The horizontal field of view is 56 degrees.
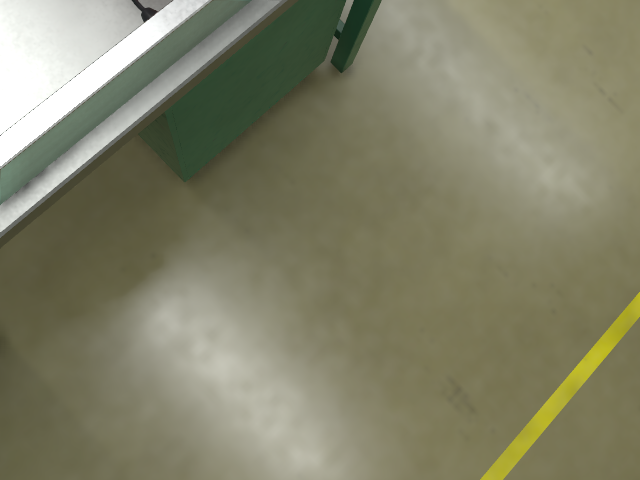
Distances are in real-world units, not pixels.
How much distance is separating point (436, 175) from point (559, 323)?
1.904ft

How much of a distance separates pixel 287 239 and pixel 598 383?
1.03 metres

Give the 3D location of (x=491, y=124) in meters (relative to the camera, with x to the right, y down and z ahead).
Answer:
(0.537, -0.361, 1.891)

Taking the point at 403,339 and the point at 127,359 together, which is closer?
the point at 127,359

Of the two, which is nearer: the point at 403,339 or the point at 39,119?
the point at 39,119

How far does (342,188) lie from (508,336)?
25.98 inches

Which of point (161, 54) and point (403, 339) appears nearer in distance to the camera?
point (161, 54)

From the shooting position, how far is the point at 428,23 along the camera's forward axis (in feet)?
6.27

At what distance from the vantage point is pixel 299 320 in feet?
5.60

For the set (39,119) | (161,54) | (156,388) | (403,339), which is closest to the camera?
(39,119)

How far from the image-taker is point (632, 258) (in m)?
1.89

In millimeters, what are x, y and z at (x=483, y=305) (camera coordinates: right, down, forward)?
(486, 195, 1797)

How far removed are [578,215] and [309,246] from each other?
0.86 meters

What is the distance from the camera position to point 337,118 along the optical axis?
1.82 metres

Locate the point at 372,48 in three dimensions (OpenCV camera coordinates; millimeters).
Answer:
(162, -592, 1869)

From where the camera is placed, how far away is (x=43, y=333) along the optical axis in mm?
1600

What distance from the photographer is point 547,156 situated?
190.4 cm

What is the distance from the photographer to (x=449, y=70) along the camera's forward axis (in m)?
1.90

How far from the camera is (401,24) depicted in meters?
1.90

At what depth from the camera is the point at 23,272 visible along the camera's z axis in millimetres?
1616

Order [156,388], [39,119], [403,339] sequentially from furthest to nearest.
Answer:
[403,339], [156,388], [39,119]

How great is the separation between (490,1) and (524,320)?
102.6 cm

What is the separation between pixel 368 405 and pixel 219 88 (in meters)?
0.96
